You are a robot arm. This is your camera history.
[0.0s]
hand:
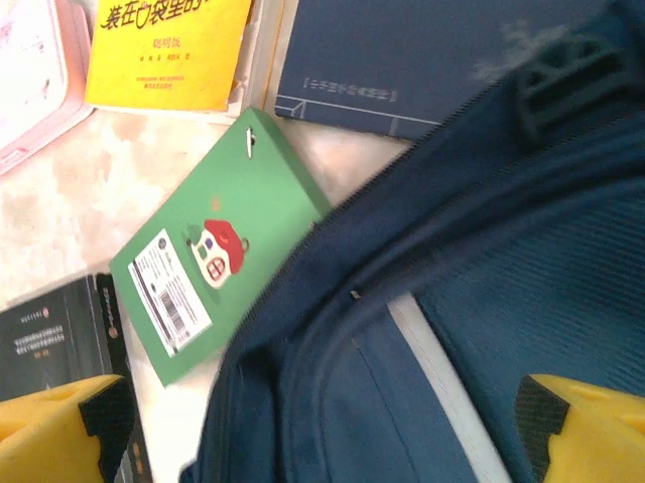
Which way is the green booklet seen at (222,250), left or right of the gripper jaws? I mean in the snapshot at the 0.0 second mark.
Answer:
Left.
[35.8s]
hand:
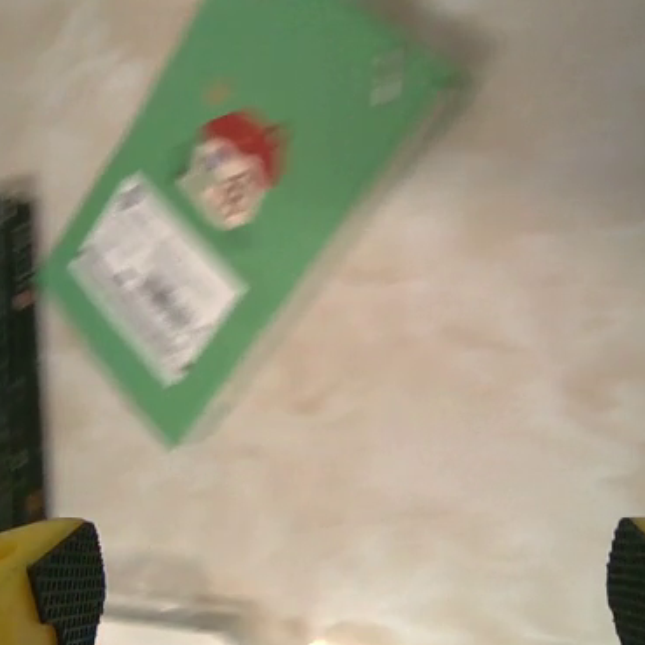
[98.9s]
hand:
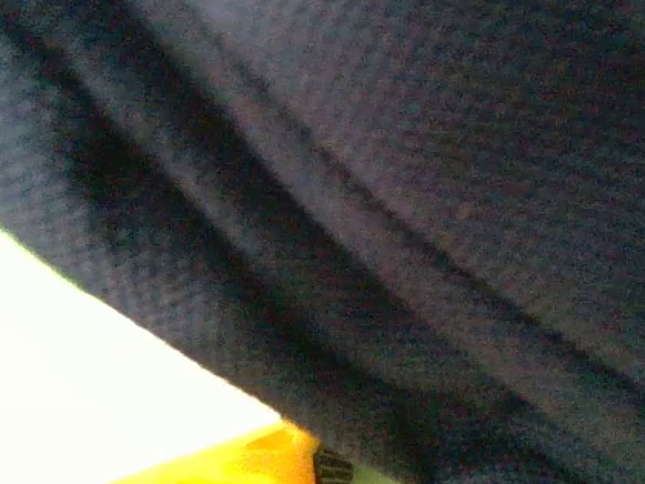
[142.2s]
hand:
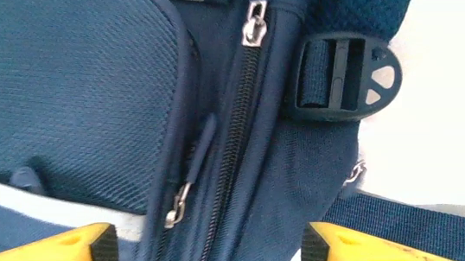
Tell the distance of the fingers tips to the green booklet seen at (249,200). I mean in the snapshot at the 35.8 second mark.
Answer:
0.142m.
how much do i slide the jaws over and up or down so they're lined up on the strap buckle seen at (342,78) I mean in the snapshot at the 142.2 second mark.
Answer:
0.050m to the right, then 0.029m up.
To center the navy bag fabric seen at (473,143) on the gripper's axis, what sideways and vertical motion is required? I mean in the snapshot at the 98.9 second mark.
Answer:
0.007m to the right, then 0.055m up.
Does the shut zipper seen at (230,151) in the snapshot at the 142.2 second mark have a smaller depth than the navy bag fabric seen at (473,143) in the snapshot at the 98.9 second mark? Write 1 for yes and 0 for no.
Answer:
0
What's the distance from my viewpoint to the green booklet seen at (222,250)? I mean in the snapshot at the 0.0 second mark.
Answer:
0.213m.
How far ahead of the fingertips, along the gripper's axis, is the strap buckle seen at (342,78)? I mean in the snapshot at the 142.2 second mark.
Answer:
0.051m.
